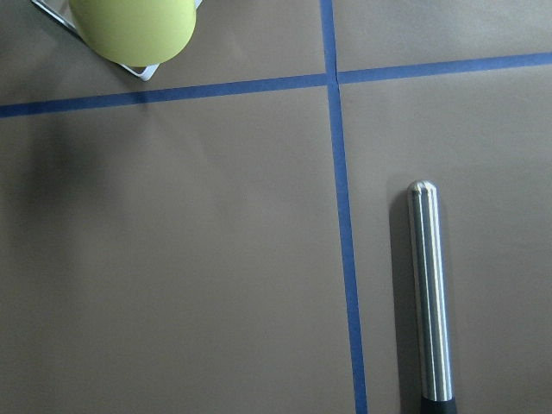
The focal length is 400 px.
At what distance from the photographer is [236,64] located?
329mm

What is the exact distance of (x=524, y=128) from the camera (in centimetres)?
32.9

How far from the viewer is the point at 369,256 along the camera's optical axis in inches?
13.10

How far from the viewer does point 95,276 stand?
13.18 inches

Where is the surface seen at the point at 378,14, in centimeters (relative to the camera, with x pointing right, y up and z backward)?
(8.3, 15.9, -32.7)

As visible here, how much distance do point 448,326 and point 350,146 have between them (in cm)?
16.5

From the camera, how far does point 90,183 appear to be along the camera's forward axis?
0.33 metres

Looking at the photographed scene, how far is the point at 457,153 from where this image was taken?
33.0 centimetres

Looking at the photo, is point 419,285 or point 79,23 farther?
point 419,285

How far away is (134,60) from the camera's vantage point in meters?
0.24

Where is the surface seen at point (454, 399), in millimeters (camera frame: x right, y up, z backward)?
(143, -153, -321)

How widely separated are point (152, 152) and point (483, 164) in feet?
0.90

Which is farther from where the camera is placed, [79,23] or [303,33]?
[303,33]

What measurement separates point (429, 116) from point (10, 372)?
41.2 cm

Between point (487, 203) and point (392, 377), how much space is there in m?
0.17

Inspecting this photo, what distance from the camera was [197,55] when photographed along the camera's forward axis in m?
0.33

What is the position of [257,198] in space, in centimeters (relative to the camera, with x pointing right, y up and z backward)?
(-1.6, 0.9, -33.2)

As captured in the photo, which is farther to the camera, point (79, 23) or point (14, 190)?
point (14, 190)

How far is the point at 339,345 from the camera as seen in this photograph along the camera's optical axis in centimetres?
33.5

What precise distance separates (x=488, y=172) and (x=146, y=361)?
32.5 centimetres

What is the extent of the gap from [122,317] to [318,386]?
0.17 m
